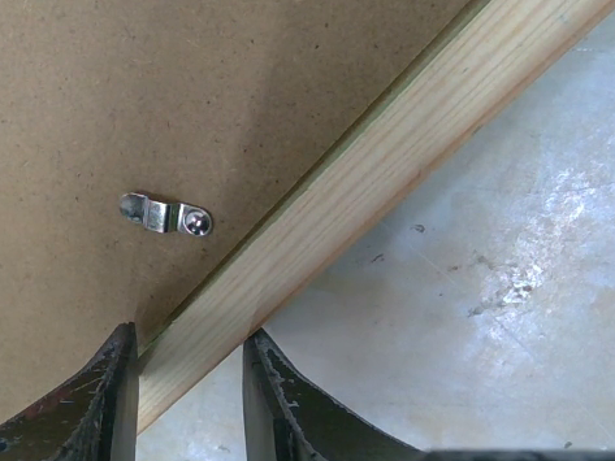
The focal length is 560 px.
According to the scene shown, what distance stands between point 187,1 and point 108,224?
0.186 ft

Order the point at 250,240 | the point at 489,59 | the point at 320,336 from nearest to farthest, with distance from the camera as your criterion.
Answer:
1. the point at 489,59
2. the point at 250,240
3. the point at 320,336

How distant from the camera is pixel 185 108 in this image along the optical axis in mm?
125

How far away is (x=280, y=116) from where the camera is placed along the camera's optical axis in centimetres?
12.3

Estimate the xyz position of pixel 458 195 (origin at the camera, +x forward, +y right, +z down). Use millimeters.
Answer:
(132, 32, -8)

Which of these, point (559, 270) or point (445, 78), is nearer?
point (445, 78)

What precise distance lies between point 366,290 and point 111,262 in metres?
0.066

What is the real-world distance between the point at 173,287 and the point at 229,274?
0.067ft

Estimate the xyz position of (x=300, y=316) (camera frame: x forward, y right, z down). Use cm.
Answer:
(14.9, -0.2, 2.3)

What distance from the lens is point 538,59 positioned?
0.358 feet

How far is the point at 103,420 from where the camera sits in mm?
81

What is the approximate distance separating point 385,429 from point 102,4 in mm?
128

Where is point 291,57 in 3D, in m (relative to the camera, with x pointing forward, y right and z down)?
(0.118, -0.004, -0.035)

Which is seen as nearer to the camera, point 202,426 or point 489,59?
point 489,59

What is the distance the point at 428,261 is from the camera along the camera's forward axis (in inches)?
5.43

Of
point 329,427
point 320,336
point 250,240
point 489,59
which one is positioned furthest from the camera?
point 320,336

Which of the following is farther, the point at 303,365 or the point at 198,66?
the point at 303,365

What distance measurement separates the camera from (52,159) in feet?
0.442

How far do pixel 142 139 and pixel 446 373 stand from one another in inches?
3.72

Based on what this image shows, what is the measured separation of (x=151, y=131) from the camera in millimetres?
128

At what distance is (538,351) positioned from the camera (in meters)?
0.140

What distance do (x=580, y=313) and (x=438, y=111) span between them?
2.33 inches

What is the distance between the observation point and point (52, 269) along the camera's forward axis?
0.479 feet
